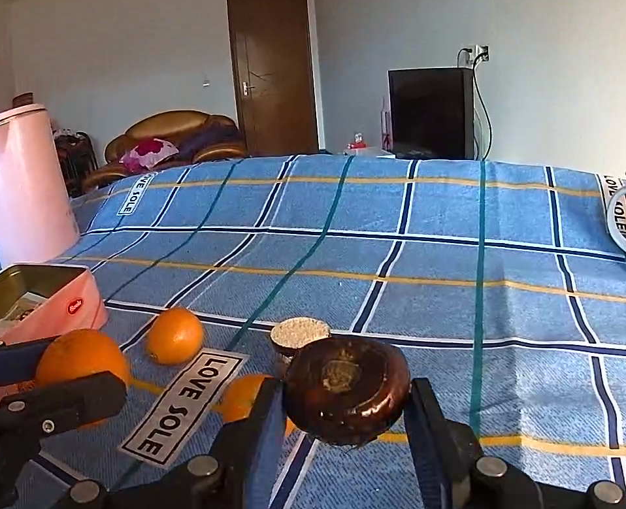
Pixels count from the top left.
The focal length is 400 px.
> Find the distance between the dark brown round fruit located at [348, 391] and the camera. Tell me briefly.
Close to 0.103m.
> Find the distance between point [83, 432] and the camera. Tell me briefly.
Close to 0.187m.
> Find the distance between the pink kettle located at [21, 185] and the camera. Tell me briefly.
Close to 0.425m.
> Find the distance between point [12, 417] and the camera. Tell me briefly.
Close to 0.097m.
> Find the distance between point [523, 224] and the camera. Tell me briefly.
Close to 0.355m.
